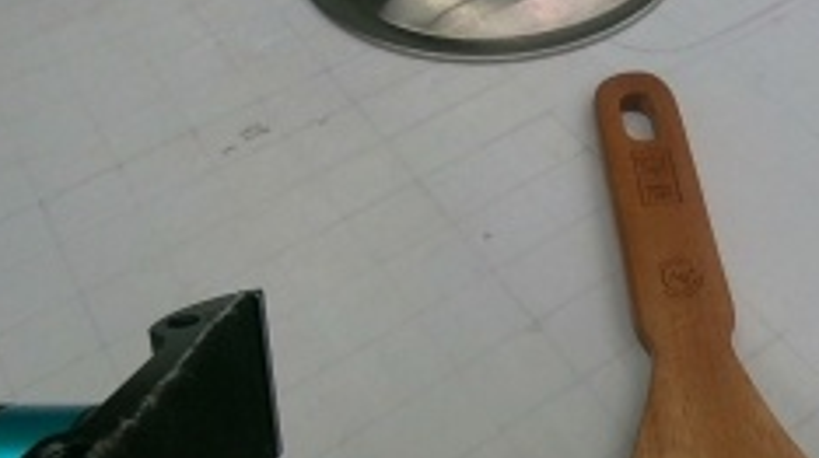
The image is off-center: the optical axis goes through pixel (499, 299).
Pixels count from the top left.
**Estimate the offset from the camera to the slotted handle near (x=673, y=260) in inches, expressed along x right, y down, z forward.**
(1.7, -0.4, 7.6)

